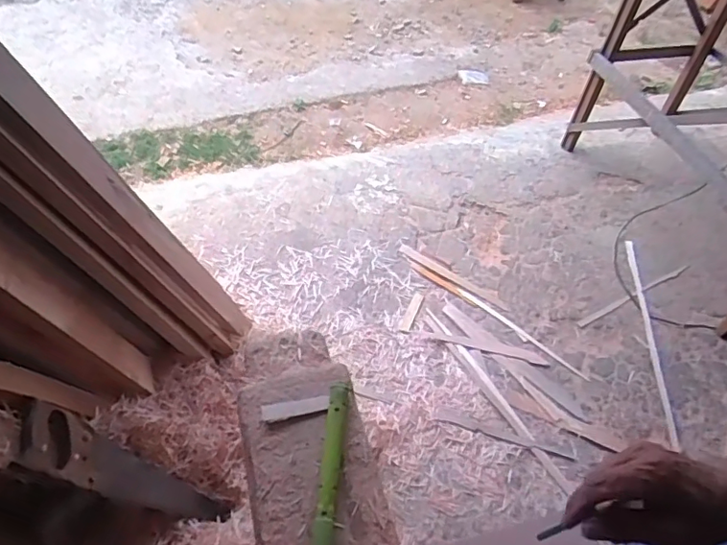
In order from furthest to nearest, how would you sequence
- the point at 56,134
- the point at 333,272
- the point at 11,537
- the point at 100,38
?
1. the point at 100,38
2. the point at 333,272
3. the point at 11,537
4. the point at 56,134

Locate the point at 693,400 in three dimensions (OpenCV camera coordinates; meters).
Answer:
(0.879, 0.340, 1.428)

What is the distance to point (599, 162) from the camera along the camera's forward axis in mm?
2005

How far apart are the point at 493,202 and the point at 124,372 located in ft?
4.216

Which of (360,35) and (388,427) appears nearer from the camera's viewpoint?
(388,427)

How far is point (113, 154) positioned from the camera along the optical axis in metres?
2.035

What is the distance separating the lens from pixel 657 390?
4.723ft

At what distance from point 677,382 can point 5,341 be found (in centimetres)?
156.2

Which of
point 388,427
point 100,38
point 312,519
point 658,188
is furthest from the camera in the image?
point 100,38

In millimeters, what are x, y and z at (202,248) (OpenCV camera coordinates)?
(-488, -72, 1644)

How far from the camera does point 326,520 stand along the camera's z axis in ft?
1.821

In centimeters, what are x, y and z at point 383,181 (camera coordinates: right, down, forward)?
(6.8, -31.2, 184.1)

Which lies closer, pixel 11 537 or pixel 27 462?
pixel 27 462

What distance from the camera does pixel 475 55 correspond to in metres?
2.623

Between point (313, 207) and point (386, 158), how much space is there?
364 mm

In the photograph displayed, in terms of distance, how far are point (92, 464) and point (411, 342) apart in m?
0.838

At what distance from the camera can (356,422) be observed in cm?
63.3

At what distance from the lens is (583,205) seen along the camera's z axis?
73.15 inches

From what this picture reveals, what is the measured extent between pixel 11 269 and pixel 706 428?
1564 millimetres

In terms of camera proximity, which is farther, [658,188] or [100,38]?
[100,38]

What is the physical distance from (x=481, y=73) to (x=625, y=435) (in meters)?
1.768

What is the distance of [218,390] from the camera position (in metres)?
1.248

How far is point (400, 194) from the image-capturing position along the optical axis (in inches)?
71.88
